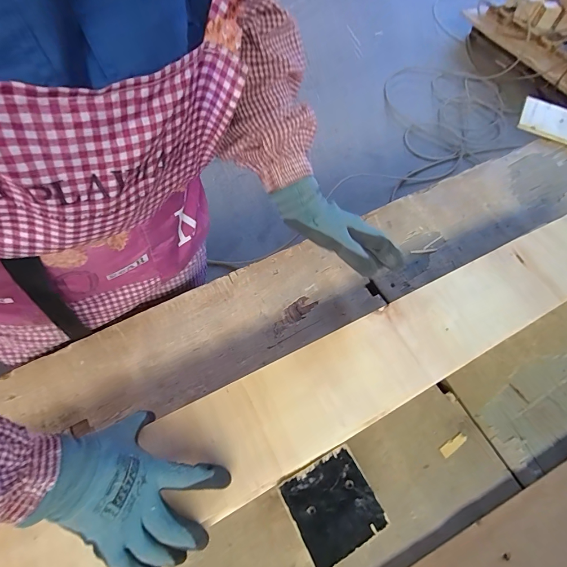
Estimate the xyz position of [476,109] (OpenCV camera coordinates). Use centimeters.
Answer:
(97.4, -88.0, 169.2)

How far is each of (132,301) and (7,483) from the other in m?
0.28

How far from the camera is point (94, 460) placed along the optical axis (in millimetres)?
296

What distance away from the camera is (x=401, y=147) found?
162.2 cm

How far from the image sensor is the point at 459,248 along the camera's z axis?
1.998ft

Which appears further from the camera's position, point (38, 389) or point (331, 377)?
point (38, 389)

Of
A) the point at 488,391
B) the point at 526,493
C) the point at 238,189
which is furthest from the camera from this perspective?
the point at 238,189

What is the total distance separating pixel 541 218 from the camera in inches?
25.17

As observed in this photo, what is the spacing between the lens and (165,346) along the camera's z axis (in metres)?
0.50

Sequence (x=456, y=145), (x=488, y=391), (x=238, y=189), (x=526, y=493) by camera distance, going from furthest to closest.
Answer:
(x=456, y=145), (x=238, y=189), (x=488, y=391), (x=526, y=493)

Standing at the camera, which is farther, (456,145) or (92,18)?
(456,145)

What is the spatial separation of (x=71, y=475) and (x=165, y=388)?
0.20m

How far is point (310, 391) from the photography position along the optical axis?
400mm

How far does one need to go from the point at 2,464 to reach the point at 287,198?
1.084 feet

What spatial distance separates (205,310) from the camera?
52.9 cm

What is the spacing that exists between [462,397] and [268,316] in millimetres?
313

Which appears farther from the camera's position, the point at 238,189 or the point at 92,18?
the point at 238,189

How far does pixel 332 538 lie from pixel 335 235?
1.040 feet

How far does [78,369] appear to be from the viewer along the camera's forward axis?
0.48 m

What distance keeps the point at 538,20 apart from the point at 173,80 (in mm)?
2196

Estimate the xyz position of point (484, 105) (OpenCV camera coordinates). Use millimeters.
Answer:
(1024, -909, 1709)

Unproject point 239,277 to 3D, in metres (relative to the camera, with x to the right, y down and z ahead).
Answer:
(-0.074, -0.010, 0.559)

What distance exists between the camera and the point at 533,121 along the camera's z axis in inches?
30.45
